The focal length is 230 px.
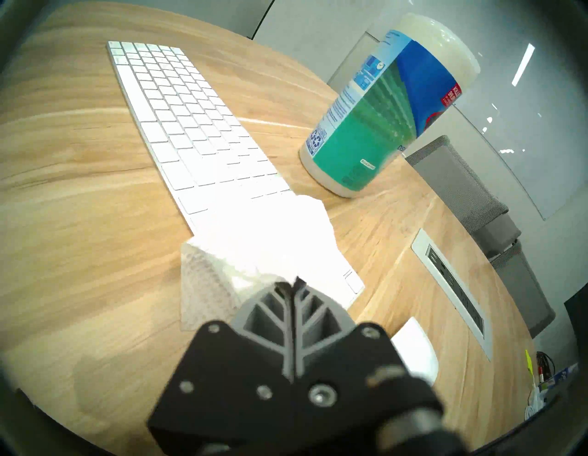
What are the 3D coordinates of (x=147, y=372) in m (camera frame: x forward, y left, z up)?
(0.089, 0.067, -0.070)

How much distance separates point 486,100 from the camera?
1729 millimetres

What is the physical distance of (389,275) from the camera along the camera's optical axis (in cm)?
25.7

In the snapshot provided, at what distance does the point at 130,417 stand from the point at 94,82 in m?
0.273

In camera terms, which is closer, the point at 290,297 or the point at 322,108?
the point at 290,297

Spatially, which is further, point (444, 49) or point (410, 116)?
point (410, 116)

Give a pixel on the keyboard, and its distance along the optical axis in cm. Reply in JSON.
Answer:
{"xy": [178, 108], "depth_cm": 21.1}

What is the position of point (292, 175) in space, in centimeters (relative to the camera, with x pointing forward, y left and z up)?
(26.6, -0.2, 5.7)

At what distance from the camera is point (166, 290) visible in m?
0.117

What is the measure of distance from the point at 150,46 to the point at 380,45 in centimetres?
30.2

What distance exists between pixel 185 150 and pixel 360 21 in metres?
2.764

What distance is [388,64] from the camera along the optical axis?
0.200m

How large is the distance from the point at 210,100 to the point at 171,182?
146 millimetres

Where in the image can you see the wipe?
(254,251)

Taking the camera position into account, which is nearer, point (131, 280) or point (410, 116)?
point (131, 280)

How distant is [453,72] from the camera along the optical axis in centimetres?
17.9

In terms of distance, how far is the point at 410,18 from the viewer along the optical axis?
177 millimetres

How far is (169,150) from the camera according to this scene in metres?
0.174

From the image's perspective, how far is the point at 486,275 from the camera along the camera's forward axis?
57.6 centimetres
